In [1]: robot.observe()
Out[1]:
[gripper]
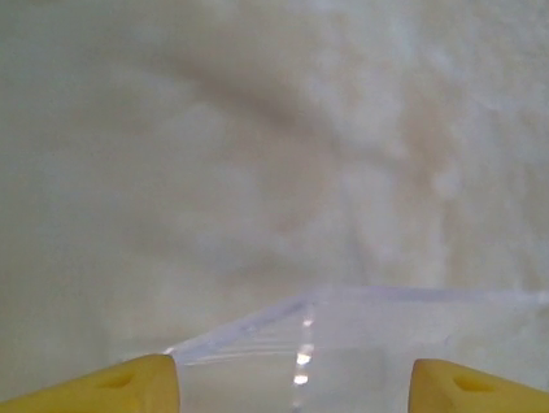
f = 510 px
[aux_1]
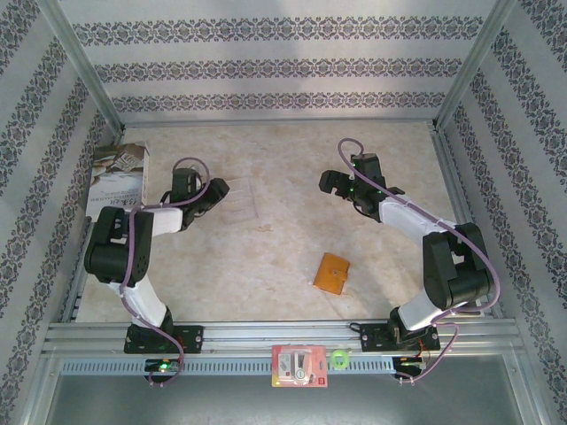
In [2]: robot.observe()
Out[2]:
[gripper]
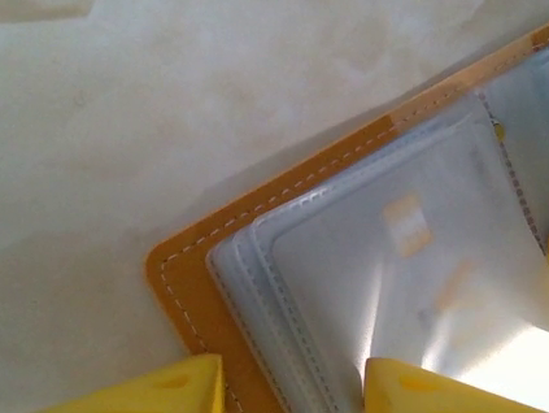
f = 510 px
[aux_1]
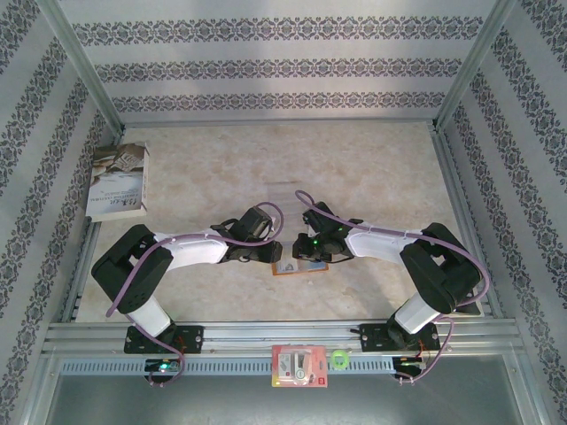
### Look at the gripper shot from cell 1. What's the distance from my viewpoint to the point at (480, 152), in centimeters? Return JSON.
{"estimate_cm": 25}

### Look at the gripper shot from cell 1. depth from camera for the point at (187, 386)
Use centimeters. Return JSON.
{"estimate_cm": 13}

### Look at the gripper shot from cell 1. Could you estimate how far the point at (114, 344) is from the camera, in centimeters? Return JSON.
{"estimate_cm": 12}

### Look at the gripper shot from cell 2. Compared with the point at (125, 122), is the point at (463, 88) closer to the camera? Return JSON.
{"estimate": false}

